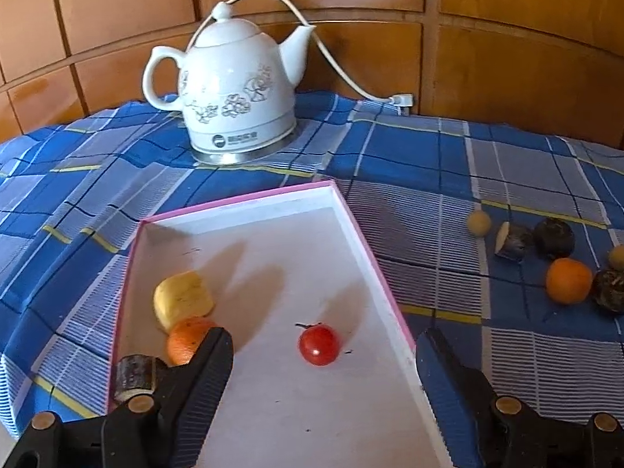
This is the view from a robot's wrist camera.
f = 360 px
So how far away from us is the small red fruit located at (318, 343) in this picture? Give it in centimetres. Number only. 21
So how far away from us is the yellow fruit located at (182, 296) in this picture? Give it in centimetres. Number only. 24
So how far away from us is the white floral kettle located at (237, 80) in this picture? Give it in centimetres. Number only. 37
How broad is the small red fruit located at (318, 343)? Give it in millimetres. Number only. 26
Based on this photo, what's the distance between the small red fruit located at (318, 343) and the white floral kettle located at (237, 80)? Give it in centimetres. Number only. 30
